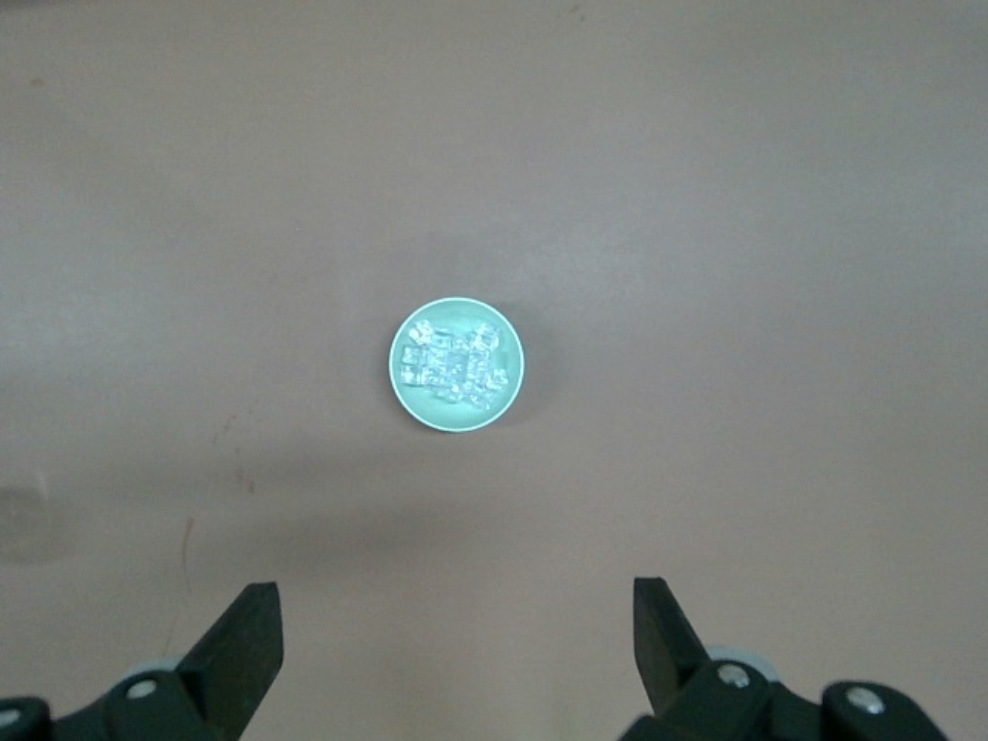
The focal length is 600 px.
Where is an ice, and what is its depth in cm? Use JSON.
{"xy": [453, 362], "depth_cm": 62.5}
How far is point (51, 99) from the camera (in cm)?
61.5
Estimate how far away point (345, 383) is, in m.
0.645
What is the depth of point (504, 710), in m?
0.675
